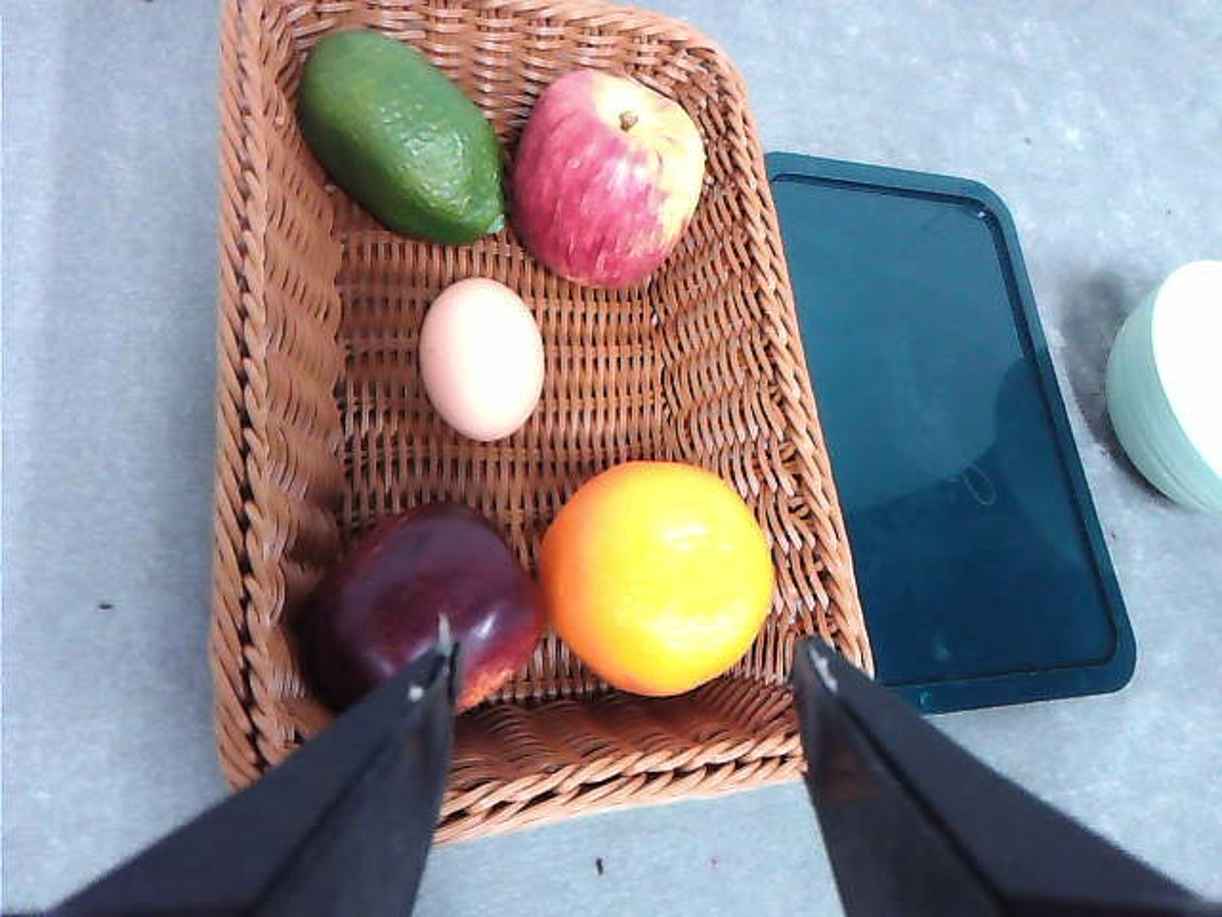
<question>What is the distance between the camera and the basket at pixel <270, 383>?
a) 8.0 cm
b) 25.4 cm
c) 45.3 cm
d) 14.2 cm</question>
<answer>b</answer>
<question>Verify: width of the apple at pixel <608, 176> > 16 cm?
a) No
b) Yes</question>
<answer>a</answer>
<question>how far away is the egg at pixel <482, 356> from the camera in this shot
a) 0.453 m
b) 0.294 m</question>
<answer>b</answer>
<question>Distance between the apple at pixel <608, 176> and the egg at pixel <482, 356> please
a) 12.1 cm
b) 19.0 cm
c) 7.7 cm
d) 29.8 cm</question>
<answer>c</answer>
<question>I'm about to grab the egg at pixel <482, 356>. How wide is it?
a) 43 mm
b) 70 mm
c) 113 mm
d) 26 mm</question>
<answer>a</answer>
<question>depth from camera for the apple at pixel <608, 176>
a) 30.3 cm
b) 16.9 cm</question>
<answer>a</answer>
